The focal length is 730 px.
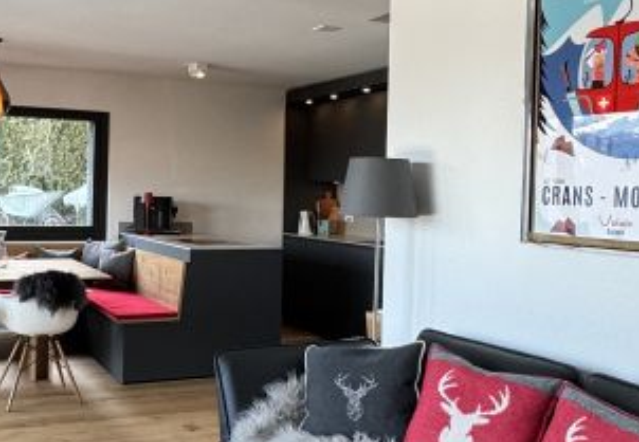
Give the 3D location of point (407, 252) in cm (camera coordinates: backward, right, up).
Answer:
(-357, 39, -15)

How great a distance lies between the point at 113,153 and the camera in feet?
22.8

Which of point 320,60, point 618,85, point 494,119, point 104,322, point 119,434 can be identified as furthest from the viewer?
point 320,60

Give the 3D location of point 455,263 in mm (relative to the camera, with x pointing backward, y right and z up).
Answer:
(-3313, 562, -179)

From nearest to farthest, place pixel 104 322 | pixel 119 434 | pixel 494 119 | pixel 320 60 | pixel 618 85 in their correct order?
pixel 618 85 → pixel 494 119 → pixel 119 434 → pixel 104 322 → pixel 320 60

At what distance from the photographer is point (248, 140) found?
25.5 ft

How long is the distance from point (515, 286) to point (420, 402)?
637mm

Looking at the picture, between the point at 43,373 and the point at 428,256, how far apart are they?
286 cm

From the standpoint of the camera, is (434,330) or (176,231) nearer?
(434,330)

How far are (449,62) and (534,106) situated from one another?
0.53 m

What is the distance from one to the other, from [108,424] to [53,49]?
10.3 feet

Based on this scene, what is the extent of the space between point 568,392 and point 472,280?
2.75 feet

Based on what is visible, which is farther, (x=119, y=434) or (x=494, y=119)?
(x=119, y=434)

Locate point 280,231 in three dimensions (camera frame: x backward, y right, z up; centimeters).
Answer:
(-805, -45, -11)

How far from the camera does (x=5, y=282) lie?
455cm

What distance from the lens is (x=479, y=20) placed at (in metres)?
3.18

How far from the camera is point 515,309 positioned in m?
3.05

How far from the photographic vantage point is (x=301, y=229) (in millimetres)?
7718

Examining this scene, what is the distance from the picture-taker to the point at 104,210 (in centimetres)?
692

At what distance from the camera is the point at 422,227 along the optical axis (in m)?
3.50

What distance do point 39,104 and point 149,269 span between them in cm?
219

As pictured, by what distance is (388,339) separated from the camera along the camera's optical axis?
3.71 metres
